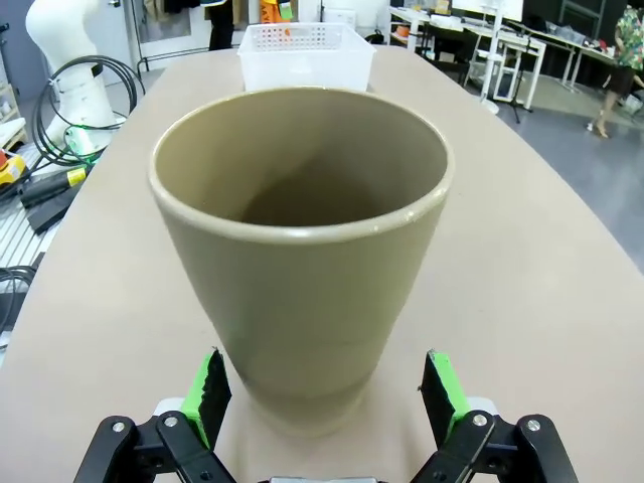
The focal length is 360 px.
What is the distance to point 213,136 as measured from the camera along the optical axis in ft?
0.391

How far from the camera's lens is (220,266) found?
0.079 meters

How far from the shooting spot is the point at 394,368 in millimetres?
220

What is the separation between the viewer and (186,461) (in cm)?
7.6

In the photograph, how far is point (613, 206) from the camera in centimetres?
195.5

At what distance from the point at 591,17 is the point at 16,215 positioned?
6.123m

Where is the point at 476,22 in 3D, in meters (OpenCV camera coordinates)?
(1.338, -2.022, 2.542)

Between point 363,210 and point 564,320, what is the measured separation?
21.2cm

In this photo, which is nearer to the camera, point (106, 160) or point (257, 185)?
point (257, 185)

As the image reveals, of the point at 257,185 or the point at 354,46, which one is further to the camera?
the point at 354,46

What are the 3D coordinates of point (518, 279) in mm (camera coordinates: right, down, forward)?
(163, 22, 274)

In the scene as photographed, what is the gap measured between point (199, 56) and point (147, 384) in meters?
0.803

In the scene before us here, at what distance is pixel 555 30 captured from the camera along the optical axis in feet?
10.847

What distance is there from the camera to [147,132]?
0.453 meters

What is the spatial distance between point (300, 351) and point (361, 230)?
0.163 feet

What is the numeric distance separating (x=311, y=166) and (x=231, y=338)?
0.075 m

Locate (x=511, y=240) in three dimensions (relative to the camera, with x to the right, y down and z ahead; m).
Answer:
(0.174, -0.012, 0.307)

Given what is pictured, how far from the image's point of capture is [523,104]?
294.2cm

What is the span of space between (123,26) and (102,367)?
410.3 cm

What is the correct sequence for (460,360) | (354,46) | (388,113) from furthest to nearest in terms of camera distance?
(354,46), (460,360), (388,113)

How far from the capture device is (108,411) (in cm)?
18.7

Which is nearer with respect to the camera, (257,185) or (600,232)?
(257,185)

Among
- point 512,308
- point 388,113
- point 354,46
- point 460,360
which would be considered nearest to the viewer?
point 388,113
